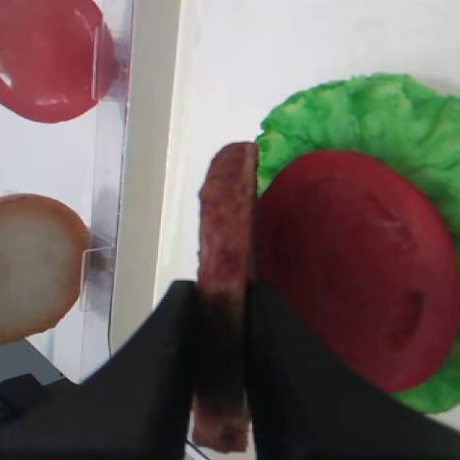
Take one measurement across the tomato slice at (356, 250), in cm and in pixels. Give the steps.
Real span ≈ 7.8 cm
Edge pixels: (280, 175), (452, 345)
Apparent span = √((452 - 280)² + (345 - 175)²) = 242 px
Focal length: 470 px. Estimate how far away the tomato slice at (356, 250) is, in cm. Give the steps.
Distance from the camera = focal length · real span / apparent span = 470 · 7.8 / 242 = 15.1 cm
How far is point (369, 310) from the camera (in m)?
0.154
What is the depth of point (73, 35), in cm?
26.2
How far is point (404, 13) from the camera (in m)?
0.170
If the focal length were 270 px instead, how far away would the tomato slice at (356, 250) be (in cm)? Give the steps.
Distance from the camera = focal length · real span / apparent span = 270 · 7.8 / 242 = 8.7 cm
